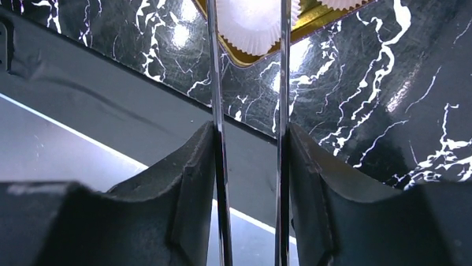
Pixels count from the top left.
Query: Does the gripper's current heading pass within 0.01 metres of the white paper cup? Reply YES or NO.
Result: NO
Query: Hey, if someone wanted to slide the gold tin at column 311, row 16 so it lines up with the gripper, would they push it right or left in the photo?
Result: left
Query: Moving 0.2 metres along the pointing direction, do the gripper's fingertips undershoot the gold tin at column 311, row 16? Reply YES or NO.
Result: NO
